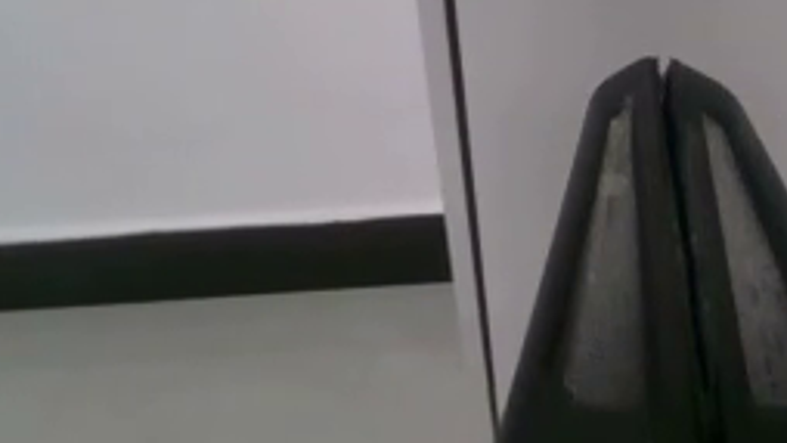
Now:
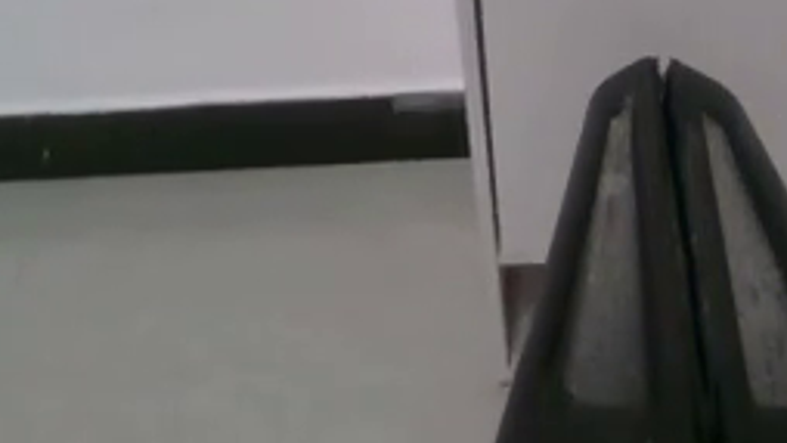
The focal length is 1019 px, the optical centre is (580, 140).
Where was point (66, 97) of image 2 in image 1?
out of view
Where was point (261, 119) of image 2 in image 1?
[223, 247]
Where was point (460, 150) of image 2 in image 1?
[444, 270]
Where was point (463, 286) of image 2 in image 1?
out of view
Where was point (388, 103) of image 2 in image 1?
[369, 227]
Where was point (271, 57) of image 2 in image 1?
[232, 180]
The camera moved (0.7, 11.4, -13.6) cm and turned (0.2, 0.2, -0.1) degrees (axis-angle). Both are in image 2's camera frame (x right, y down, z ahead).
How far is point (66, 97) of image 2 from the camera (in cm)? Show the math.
Same point in image 1: out of view, so can't triangulate
Estimated depth ≈ 97.9 cm
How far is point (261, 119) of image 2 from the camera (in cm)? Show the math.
Same point in image 1: (223, 247)
Lens distortion: small
Corrected for the turn = (223, 247) rotated by (-0.2, -0.2, 0.1) degrees = (219, 250)
Disparity in y = 250 - 119 = 131 px
Pixels from centre = 250 - 140 = 110 px
Depth = (focal length * move down - pixels from centre * move ahead) / disparity = (1019 * 11.4 - 110 * (-13.6)) / 131 = (11616.6 - (-1496)) / 131 = 13112.6 / 131 = 100.1 cm
